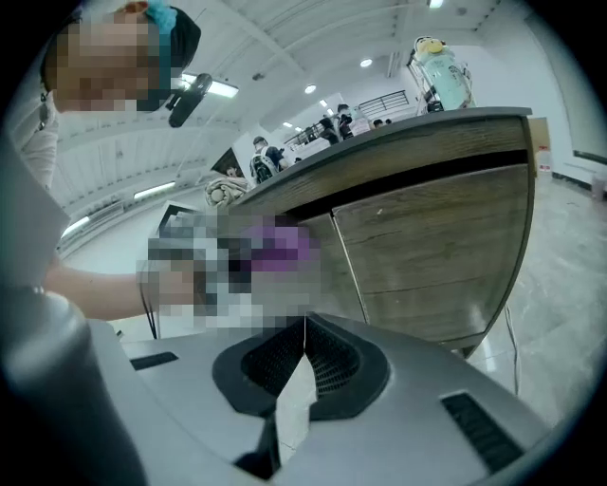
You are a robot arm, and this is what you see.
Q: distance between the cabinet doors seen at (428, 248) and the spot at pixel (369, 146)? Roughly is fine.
187 millimeters
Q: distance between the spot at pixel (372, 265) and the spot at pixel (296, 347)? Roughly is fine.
214 millimeters
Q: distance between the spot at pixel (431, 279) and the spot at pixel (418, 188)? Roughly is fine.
175 millimeters
